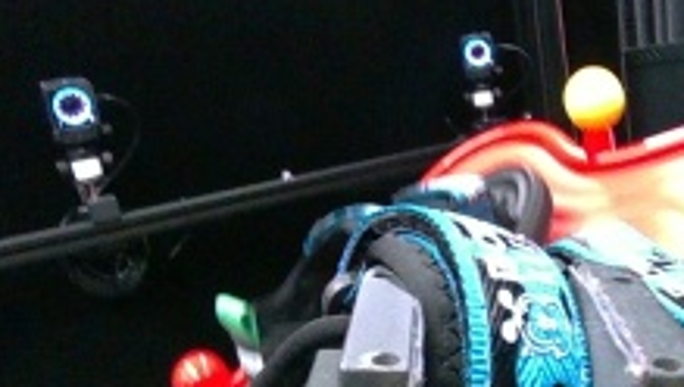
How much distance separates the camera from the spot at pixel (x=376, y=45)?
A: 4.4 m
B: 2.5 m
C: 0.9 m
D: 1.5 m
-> D: 1.5 m
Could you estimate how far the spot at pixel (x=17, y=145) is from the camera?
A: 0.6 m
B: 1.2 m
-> B: 1.2 m
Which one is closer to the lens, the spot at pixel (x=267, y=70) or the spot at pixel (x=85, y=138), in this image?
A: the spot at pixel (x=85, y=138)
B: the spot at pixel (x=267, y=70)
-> A: the spot at pixel (x=85, y=138)
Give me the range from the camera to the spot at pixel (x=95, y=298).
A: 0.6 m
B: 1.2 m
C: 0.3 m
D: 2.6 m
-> B: 1.2 m
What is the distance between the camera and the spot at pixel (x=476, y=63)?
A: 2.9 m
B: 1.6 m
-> B: 1.6 m
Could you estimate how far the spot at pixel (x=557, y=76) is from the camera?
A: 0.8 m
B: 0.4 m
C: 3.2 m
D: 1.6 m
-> D: 1.6 m
